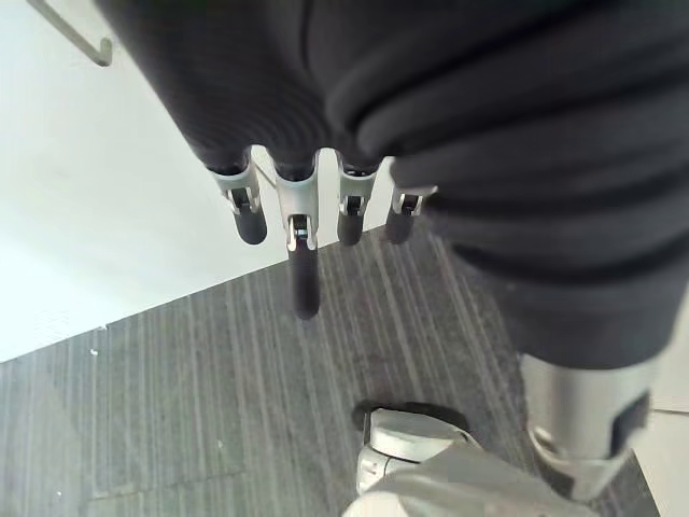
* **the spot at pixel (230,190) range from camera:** 12.8 centimeters
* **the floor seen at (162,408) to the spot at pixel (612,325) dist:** 83.5 centimeters
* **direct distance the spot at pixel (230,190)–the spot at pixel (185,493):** 75.0 centimeters
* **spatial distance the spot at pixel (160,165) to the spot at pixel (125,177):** 5.3 centimeters
